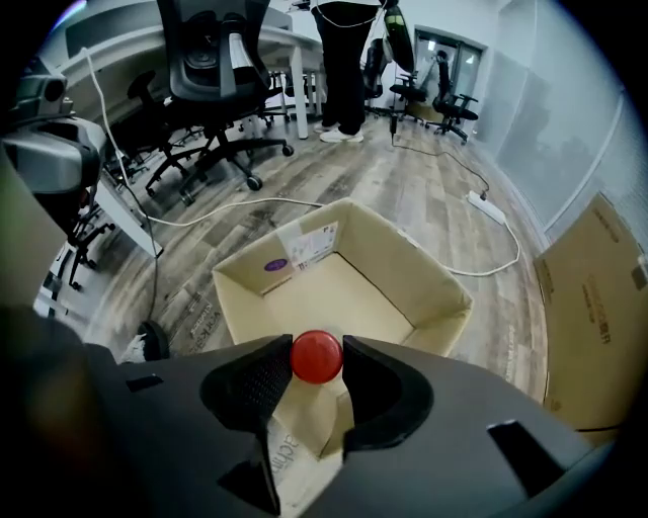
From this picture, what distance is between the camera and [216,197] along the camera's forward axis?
2.023 feet

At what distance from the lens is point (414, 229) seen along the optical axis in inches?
17.81

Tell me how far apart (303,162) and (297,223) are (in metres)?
0.675

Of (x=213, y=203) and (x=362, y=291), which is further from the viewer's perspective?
(x=213, y=203)

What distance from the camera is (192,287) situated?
371 mm

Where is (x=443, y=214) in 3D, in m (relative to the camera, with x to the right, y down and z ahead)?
(0.473, -0.176, 0.490)

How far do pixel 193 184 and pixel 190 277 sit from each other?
2.481 feet

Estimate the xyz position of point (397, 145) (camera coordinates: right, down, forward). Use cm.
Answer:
(56.1, -85.9, 91.6)

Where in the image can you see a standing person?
(343, 61)

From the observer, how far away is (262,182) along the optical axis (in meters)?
0.649

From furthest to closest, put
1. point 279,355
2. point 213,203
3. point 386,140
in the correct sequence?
point 386,140
point 213,203
point 279,355

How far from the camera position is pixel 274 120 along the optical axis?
1.686m

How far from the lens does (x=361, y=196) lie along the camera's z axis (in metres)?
0.550

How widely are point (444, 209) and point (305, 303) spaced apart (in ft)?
2.091

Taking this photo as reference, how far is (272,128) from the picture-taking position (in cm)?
136.1

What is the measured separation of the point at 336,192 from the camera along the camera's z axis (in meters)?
0.570

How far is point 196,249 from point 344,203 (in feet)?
1.691

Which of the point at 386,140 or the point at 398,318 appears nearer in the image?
the point at 398,318
